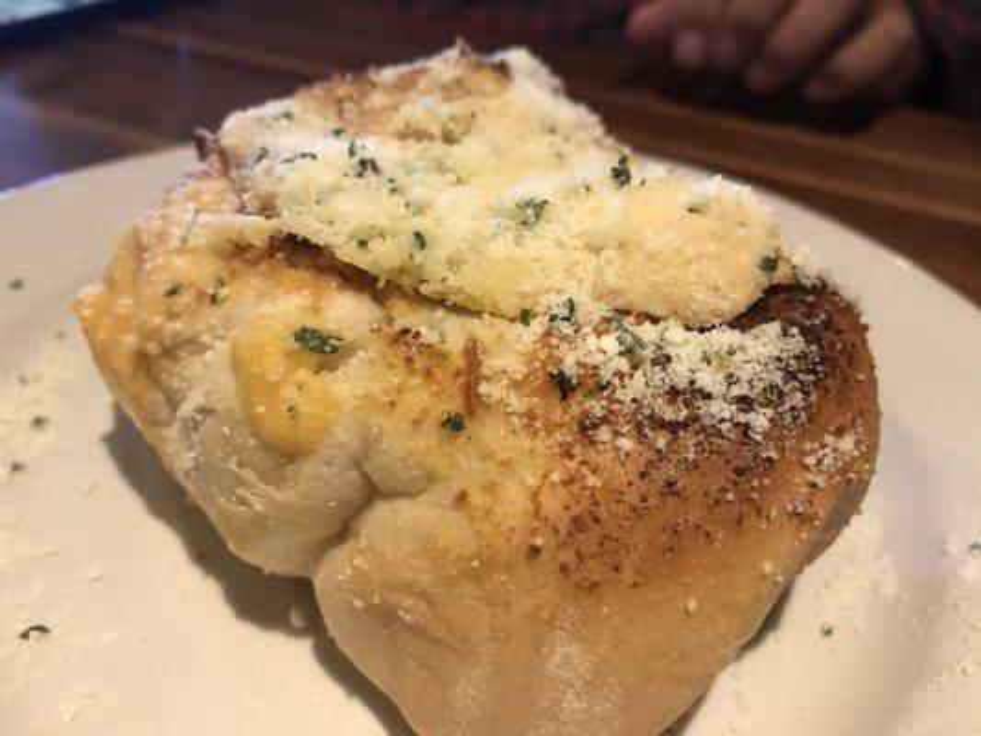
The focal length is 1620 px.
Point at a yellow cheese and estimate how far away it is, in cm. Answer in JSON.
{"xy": [284, 385], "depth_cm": 20.4}
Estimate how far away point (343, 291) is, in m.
0.213
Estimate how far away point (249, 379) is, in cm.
20.6
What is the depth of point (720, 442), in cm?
20.1
